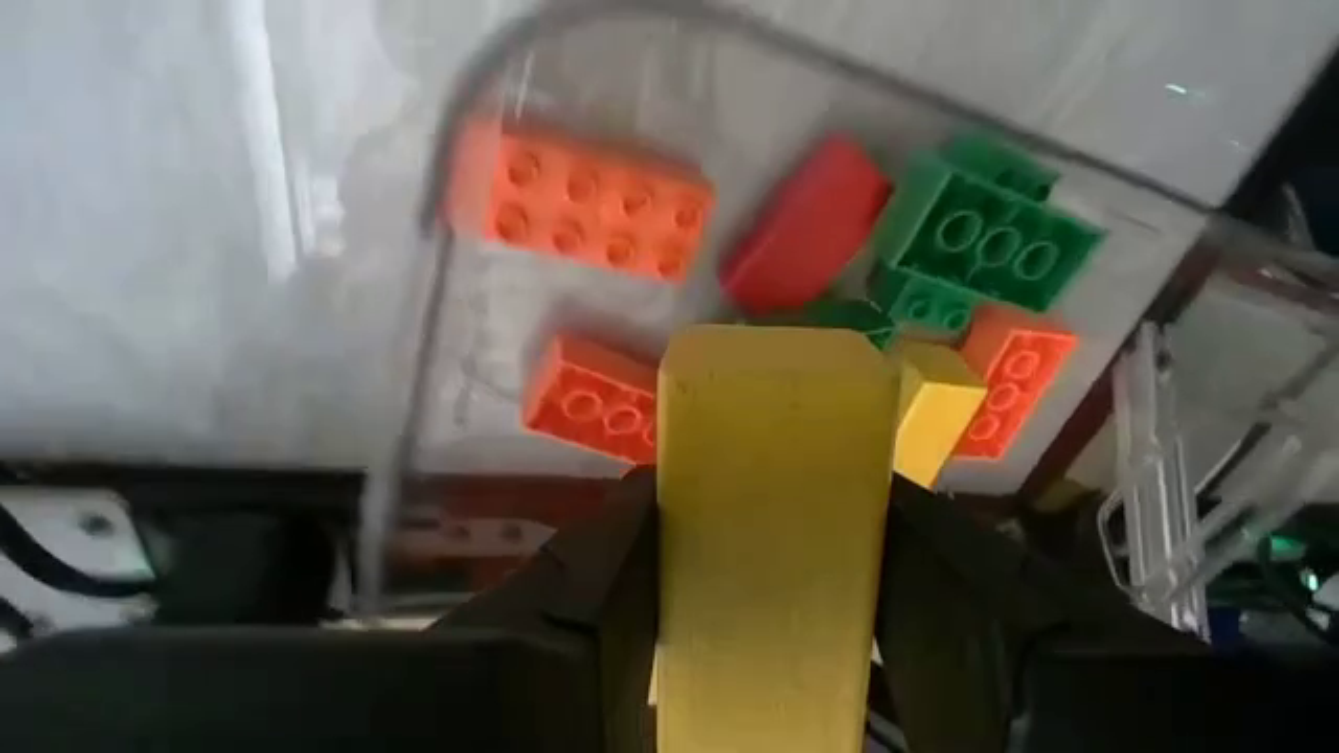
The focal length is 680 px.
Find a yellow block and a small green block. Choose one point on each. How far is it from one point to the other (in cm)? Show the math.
Yellow block: at (942, 388), depth ≈ 25.1 cm
Small green block: at (1026, 170), depth ≈ 22.7 cm
Offset in the image plane ≈ 7.6 cm
Depth offset = 25.1 - 22.7 = 2.4 cm
Distance = √(offset in the image plane² + depth offset²) = √(7.6² + 2.4²) = 8.0 cm
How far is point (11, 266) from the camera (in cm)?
19.8
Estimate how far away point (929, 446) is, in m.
0.268
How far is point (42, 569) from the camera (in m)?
0.231
